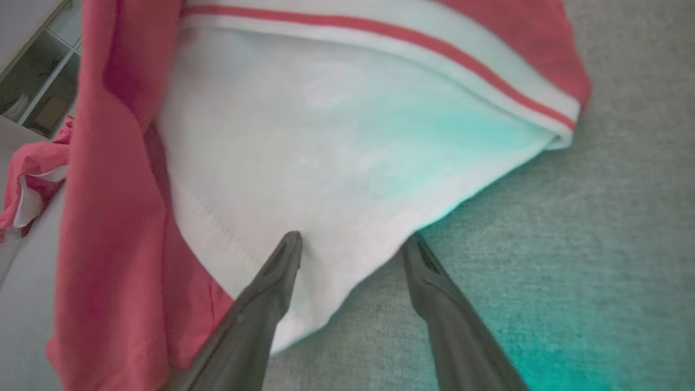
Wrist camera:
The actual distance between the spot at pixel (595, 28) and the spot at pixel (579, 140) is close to 53mm.
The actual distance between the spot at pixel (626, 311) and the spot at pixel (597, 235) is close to 21mm.
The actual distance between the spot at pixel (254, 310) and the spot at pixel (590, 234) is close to 99mm.
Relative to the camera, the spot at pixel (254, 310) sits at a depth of 73mm.
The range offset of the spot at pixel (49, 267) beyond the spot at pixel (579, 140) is 174mm.
